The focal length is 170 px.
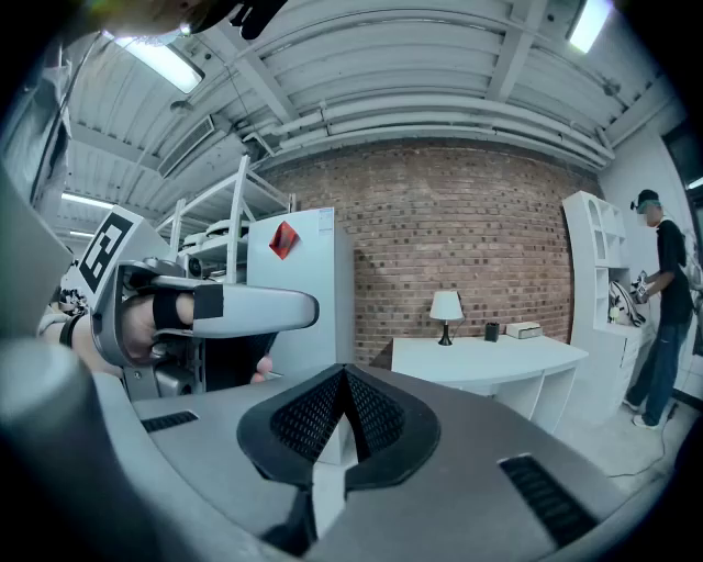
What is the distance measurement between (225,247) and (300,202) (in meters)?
0.85

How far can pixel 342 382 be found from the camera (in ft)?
0.33

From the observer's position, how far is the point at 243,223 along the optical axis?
99.0 centimetres

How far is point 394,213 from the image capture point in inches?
49.86

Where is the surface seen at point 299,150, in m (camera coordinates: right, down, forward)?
(-0.532, -1.364, 1.454)

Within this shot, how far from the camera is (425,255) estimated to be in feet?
3.95

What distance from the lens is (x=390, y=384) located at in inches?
3.15

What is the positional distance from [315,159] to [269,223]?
3.718 feet

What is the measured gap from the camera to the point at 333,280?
0.73 m

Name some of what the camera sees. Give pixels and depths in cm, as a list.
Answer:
- desk (494,357): 69.8 cm

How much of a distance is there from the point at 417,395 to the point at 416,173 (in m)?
1.60

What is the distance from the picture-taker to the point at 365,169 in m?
1.34

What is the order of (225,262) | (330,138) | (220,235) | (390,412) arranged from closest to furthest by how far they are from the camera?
(390,412) < (220,235) < (330,138) < (225,262)

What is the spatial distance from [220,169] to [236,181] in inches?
50.02

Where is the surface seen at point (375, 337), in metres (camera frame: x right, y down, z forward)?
(0.201, 0.457, 1.276)

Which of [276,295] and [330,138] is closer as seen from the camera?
[276,295]

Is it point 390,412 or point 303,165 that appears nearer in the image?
point 390,412

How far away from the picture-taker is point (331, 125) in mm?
1131
